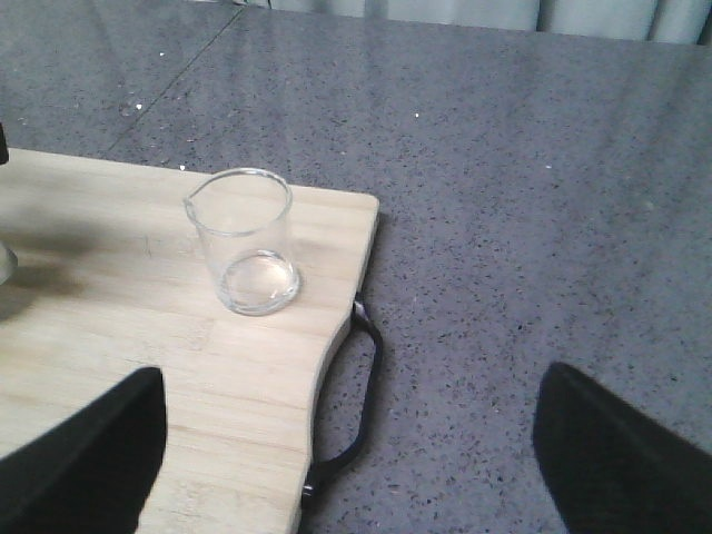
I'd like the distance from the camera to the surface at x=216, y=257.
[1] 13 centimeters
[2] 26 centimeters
2

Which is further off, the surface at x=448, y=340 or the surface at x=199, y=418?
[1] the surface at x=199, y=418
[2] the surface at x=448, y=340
2

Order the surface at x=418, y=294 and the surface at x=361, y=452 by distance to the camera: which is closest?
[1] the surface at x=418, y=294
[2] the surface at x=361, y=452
2

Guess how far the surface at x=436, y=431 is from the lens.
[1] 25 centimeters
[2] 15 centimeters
1

